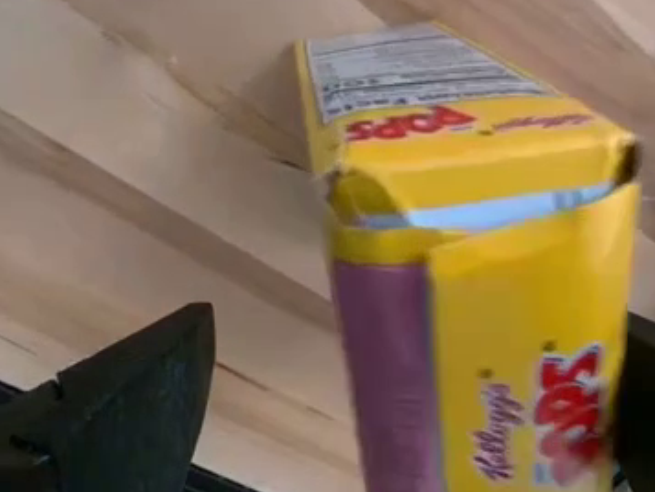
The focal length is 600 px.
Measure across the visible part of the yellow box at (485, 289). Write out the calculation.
Actual size ≈ 3.9 cm
Opposite edges: (336, 309), (632, 270)
Size in the image = √((632 - 336)² + (309 - 270)²) = 299 px
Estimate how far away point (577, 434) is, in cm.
8.4
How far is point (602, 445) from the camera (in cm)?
8.7
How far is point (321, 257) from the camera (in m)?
0.213
